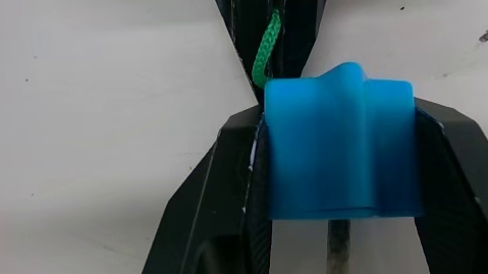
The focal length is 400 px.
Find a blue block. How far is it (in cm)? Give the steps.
Pixel: (341, 142)
Endpoints: (338, 67), (346, 219)
Size in pixels = sqrt((346 - 338)^2 + (219 - 67)^2) = 152 px
Actual size ≈ 2.9 cm
Distance = focal length * actual size / size in pixels = 400 * 2.9 / 152 = 7.6 cm
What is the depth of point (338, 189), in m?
0.074
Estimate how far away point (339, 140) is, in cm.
7.6
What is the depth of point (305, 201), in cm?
7.5
